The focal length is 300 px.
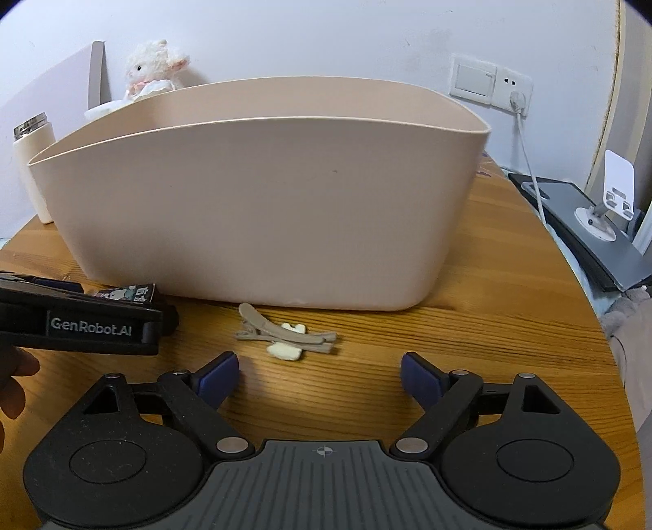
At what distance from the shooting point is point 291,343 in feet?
0.550

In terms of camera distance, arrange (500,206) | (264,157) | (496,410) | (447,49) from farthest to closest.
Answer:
(447,49), (500,206), (264,157), (496,410)

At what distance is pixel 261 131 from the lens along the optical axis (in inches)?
3.96

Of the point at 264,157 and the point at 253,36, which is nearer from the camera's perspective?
the point at 264,157

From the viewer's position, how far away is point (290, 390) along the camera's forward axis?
154 mm

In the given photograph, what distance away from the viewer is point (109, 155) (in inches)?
4.18

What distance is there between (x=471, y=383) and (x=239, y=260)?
0.121m

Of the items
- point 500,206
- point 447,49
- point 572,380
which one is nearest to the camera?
point 572,380

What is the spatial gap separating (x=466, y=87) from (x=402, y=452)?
628 millimetres

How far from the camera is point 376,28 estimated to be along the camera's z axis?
403mm

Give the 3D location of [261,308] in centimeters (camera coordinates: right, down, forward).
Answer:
(-3.9, 1.3, 19.0)

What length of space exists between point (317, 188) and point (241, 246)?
1.98 inches

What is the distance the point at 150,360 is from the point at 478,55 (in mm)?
670

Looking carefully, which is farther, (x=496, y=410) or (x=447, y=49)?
(x=447, y=49)

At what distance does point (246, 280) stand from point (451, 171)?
11.7cm

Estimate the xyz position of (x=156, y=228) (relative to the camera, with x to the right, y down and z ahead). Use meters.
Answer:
(-0.087, -0.030, 0.140)

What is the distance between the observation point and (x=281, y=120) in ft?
0.320

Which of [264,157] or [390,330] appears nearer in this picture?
[264,157]

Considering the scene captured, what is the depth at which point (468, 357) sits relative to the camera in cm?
16.8

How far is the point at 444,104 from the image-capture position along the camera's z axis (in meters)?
0.185

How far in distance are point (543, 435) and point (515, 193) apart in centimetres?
40.1

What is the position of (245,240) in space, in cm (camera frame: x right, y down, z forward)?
(-3.8, -2.2, 14.2)

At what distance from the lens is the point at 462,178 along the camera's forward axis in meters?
0.119
